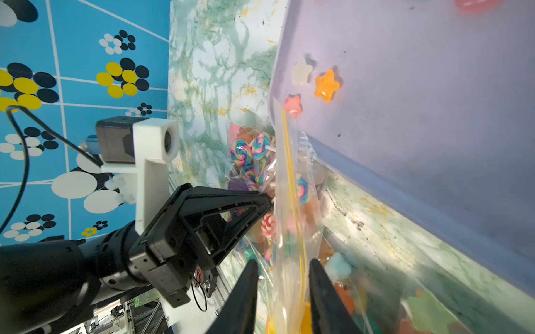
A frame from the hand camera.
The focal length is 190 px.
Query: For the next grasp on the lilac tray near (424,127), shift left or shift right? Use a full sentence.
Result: Horizontally, the lilac tray near (424,127) is offset from the gripper to the right.
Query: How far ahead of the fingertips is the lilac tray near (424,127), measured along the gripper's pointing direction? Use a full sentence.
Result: Looking down the gripper's axis, the fingertips are behind the lilac tray near (424,127) by 1.8 inches.
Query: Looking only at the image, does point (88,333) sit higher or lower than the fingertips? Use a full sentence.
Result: In the image, point (88,333) appears lower than the fingertips.
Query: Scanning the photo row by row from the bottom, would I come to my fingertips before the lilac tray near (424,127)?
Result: Yes.
